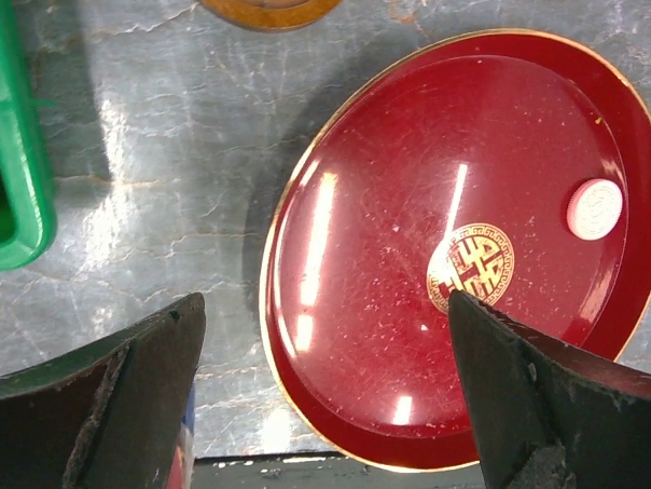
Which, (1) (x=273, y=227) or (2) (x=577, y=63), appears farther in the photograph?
(2) (x=577, y=63)

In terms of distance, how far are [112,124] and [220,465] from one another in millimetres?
230

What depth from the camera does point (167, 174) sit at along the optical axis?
23.0 cm

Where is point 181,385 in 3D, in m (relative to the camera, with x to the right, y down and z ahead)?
(-0.044, 0.043, 0.128)

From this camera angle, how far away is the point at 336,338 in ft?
0.926

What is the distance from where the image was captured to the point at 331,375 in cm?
29.0

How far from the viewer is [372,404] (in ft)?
1.005

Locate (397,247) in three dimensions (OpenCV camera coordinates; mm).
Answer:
(47, 2, 275)

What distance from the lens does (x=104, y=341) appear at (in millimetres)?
104

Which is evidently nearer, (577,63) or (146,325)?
(146,325)

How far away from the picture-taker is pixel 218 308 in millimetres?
259

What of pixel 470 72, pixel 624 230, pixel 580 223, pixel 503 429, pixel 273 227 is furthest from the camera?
pixel 624 230

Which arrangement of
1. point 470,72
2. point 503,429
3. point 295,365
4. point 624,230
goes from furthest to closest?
1. point 624,230
2. point 295,365
3. point 470,72
4. point 503,429

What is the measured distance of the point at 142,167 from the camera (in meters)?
0.226

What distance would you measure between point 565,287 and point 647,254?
0.213 ft

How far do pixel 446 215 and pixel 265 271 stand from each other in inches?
4.97

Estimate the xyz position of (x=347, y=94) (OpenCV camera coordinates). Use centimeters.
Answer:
(1.3, -8.6, 24.3)

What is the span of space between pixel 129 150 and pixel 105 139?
0.49 inches

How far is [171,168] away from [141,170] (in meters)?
0.015

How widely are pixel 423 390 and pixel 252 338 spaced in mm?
137

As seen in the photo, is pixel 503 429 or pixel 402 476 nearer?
pixel 503 429

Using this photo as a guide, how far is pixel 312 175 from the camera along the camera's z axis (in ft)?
0.804

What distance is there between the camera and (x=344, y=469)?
32.1 cm
